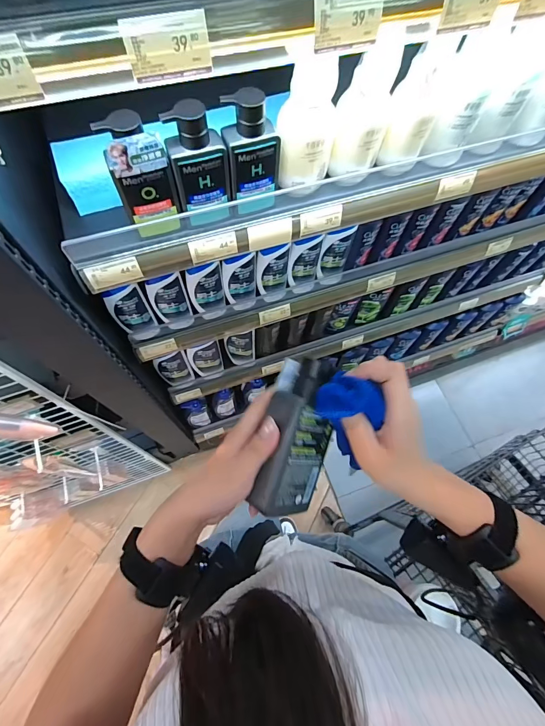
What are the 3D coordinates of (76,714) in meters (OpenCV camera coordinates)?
(-0.142, 0.255, 0.252)

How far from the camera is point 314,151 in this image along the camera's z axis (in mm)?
425

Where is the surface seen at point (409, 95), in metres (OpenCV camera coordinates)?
(0.166, -0.324, 0.420)

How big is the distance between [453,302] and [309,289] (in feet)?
1.93

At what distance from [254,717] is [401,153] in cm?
59.0

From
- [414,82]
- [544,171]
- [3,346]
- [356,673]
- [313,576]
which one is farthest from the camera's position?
[544,171]

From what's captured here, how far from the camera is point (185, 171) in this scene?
385mm

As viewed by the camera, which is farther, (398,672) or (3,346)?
(3,346)

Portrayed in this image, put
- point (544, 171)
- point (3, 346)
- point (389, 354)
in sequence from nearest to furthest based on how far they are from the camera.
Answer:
point (3, 346)
point (544, 171)
point (389, 354)

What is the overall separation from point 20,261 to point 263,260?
33.8 centimetres

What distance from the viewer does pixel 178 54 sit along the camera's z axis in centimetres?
27.8

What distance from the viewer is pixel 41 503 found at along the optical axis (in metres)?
0.85

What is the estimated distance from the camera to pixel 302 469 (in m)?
0.29

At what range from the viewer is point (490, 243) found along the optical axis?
2.603 ft

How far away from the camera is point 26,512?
79.7 centimetres

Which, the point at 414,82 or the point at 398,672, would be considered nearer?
the point at 398,672

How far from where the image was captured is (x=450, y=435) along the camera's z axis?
1.43 m

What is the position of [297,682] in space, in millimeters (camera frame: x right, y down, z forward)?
(13, 168, 182)

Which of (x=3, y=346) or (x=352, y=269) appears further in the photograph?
(x=352, y=269)

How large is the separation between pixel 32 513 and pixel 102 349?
0.53m

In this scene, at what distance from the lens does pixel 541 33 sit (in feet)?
1.39

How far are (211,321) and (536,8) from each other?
58.4cm

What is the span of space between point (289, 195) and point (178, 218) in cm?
15.5
